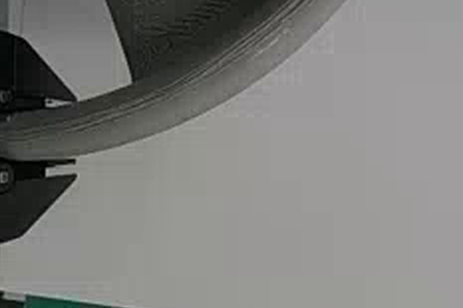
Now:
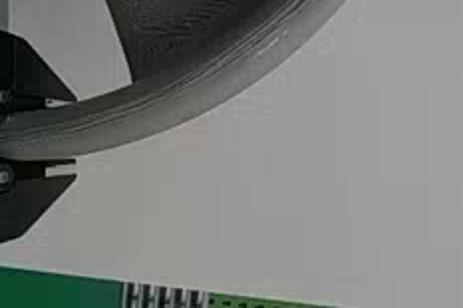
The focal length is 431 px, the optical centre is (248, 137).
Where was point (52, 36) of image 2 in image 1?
hidden
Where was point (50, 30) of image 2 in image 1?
hidden
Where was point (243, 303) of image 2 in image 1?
out of view
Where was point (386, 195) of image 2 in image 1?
out of view
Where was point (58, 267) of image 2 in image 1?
[169, 307]
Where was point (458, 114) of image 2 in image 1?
out of view
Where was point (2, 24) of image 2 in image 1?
on the gripper
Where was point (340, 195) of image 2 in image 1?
out of view
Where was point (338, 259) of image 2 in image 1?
[460, 302]
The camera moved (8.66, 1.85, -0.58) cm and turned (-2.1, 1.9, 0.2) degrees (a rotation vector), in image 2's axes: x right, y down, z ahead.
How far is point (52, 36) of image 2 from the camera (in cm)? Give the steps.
In image 1: hidden, so can't triangulate
Depth ≈ 35.9 cm
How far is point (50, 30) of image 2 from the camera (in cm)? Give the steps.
In image 1: hidden, so can't triangulate
Depth ≈ 35.9 cm
